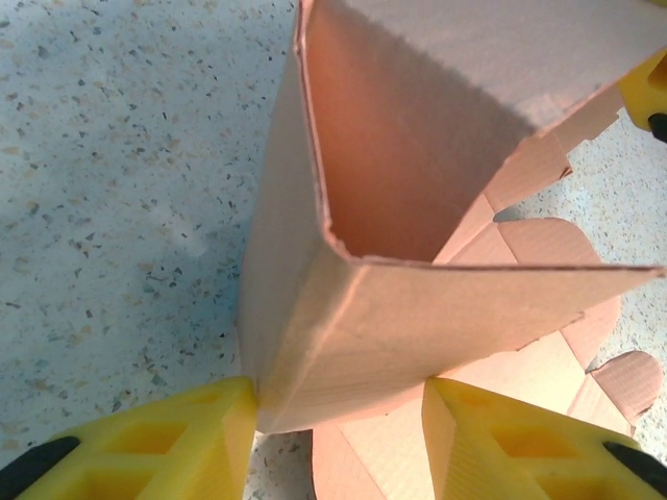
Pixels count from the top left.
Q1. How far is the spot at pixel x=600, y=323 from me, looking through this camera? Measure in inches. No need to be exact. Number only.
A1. 9

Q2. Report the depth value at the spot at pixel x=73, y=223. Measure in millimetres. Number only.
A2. 117

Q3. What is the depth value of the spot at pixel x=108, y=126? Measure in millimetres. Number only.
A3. 130

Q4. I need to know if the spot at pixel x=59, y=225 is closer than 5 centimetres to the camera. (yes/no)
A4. No.

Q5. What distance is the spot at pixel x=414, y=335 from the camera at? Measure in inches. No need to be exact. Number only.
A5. 3

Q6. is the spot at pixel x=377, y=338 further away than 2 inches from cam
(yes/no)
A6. Yes.

